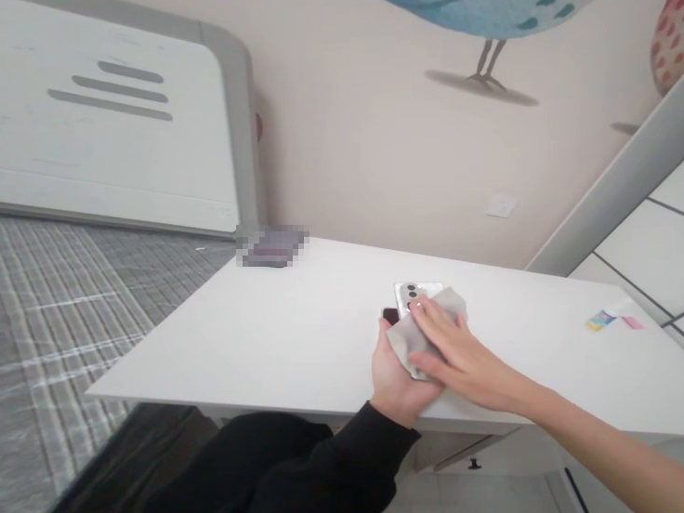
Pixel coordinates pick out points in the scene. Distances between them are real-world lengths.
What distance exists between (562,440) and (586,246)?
882 millimetres

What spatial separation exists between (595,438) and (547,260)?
922 mm

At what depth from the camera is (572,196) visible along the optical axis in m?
0.845

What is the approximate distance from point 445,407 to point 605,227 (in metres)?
0.865

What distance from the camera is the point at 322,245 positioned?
2.161ft

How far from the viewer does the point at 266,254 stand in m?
0.607

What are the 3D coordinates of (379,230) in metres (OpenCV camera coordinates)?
(0.136, -0.121, 1.059)

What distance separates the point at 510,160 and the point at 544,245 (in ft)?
1.365

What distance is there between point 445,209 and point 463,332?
30.75 inches

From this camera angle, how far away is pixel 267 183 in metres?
1.014

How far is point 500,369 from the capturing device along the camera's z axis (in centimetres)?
24.4

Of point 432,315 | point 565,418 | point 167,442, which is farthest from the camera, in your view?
point 167,442

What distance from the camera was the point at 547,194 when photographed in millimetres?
878

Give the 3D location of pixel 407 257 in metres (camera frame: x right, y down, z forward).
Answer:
(0.132, 0.002, 0.583)

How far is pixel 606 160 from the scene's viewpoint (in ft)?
2.533

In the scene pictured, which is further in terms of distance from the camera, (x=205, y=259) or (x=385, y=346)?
(x=205, y=259)

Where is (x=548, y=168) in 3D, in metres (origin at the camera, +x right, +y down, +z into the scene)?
(0.647, -0.376, 0.834)

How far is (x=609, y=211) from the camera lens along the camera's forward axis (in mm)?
724

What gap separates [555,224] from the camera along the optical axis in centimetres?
90.8

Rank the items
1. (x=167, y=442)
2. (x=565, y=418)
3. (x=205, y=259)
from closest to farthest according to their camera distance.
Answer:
(x=565, y=418), (x=167, y=442), (x=205, y=259)

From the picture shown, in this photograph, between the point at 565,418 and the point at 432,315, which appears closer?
the point at 565,418

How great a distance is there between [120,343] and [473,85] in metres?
1.065

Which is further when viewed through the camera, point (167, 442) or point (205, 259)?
point (205, 259)
